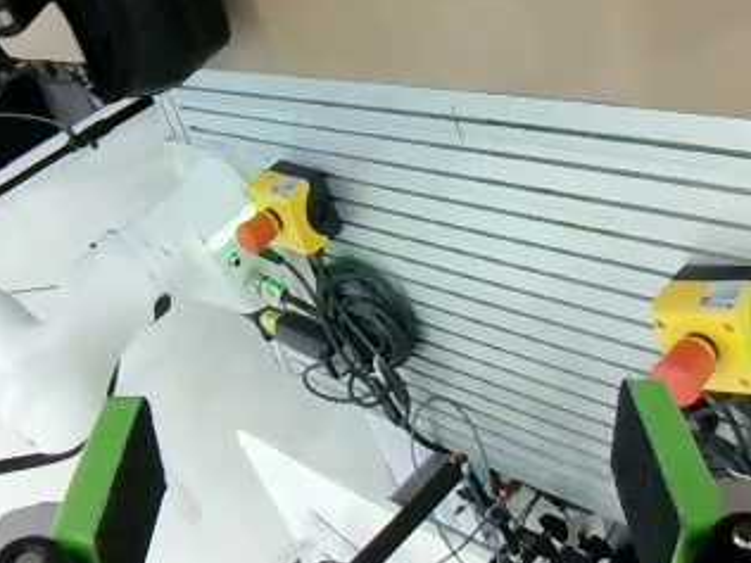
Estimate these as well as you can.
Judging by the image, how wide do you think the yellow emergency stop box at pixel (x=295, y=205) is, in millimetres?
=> 87
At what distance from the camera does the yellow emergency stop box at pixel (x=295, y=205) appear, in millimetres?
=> 897
